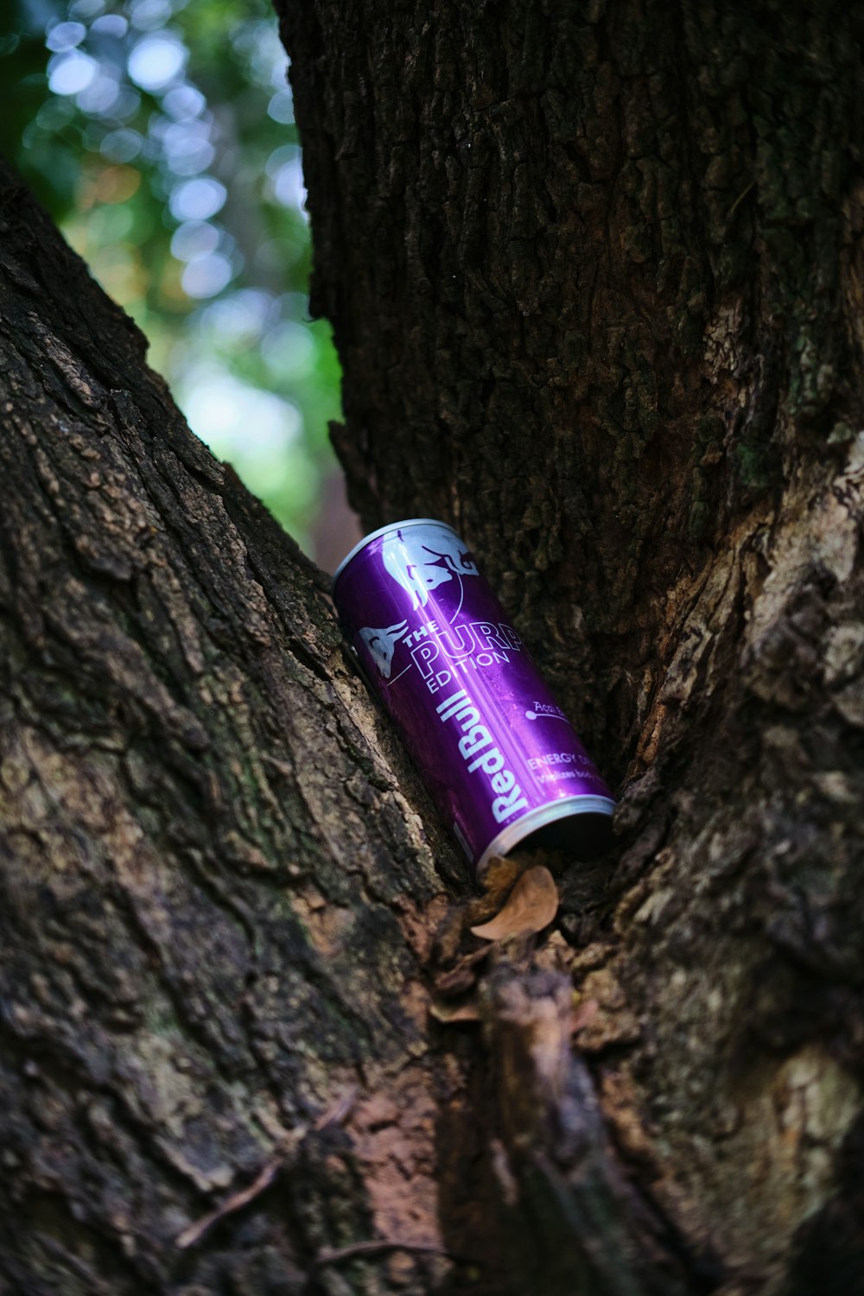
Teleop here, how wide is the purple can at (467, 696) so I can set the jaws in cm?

5.5 centimeters

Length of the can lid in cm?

4.7 centimeters

